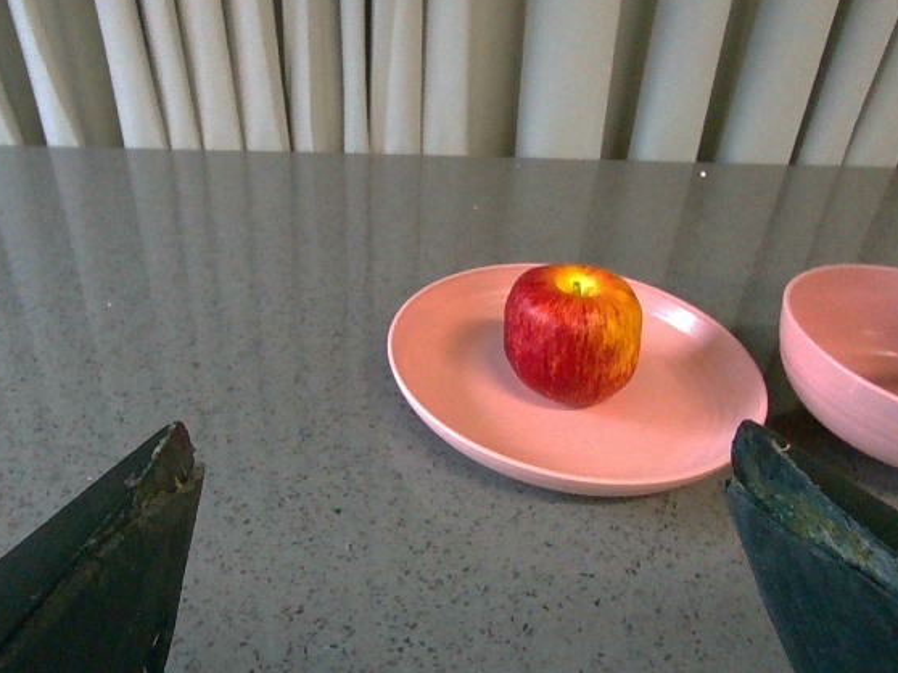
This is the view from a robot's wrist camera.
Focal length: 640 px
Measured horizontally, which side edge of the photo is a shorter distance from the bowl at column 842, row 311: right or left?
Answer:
right
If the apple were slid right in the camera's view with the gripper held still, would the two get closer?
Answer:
no
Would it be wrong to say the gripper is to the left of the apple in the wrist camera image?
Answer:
no
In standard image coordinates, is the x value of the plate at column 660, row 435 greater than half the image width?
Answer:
yes
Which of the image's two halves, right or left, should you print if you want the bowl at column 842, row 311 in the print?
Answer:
right
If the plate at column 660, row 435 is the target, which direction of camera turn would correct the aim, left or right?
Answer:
right
